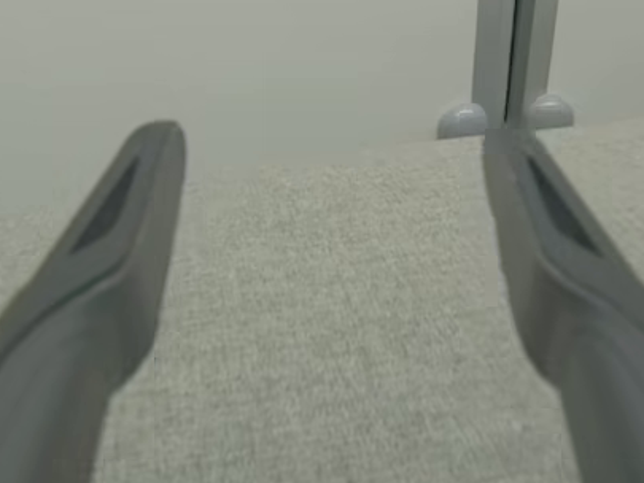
- sensor-to-surface at column 420, row 105 distance (cm): 57.8
- distance camera to the surface at column 563, row 3 (cm): 55.2
- depth at the surface at column 345, row 45 (cm): 53.9
- lens-to-surface at column 557, row 56 distance (cm): 57.7
